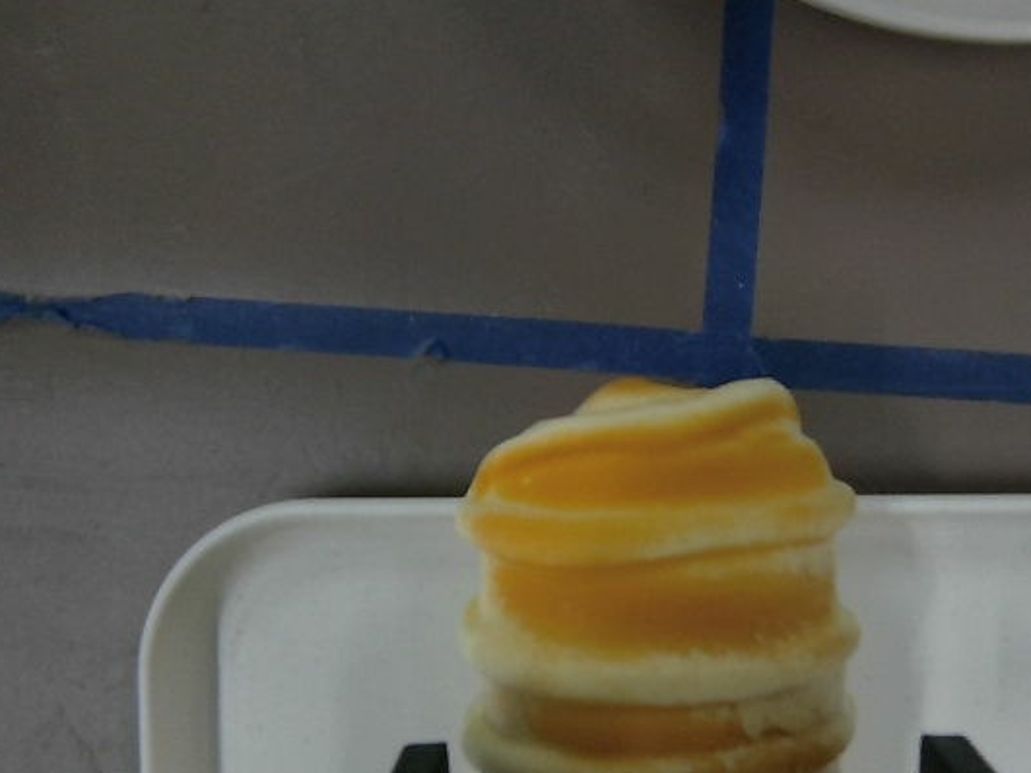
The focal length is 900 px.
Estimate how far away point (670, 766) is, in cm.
13.6
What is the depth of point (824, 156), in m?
0.185
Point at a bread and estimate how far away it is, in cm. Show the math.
Location: (659, 564)
Edge pixels: (465, 644), (855, 644)
Size in the image = 855 − 465 = 390 px
Actual size ≈ 6.3 cm
Distance from the camera = focal length × actual size / size in the image = 900 × 6.3 / 390 = 14.5 cm
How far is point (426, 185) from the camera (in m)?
0.188
